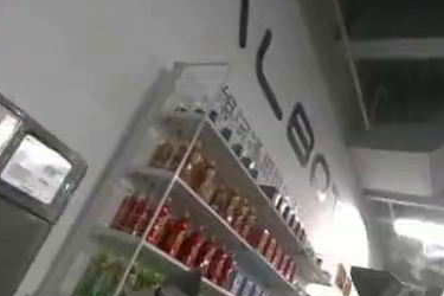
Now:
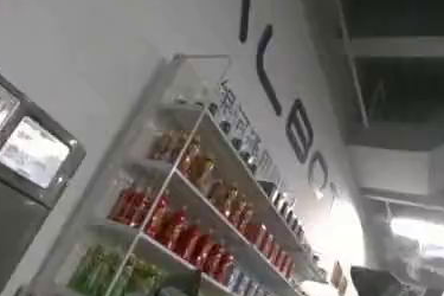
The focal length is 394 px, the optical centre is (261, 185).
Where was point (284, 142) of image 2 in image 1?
[286, 146]
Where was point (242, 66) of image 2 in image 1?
[241, 72]
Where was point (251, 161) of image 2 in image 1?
[252, 166]
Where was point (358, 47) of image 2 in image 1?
[357, 51]
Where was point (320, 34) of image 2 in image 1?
[319, 38]
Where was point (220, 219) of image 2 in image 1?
[223, 225]
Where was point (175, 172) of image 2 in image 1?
[177, 180]
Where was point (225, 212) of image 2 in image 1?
[227, 218]
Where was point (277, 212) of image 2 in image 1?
[280, 216]
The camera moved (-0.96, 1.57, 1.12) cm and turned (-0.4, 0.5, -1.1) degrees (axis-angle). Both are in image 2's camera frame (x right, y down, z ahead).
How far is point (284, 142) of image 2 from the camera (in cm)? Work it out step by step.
Same point in image 1: (286, 146)
Lens distortion: small
With the camera's turn undone = (286, 146) rotated by (0.4, -0.5, 1.1) degrees = (283, 144)
Disparity in y = 144 - 142 = 2 px, too small to triangulate
Depth ≈ 353.7 cm
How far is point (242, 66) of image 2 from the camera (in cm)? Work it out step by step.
Same point in image 1: (241, 72)
Lens distortion: small
With the camera's turn undone = (241, 72) rotated by (0.4, -0.5, 1.1) degrees = (240, 69)
Disparity in y = 69 - 66 = 3 px, too small to triangulate
Depth ≈ 272.2 cm
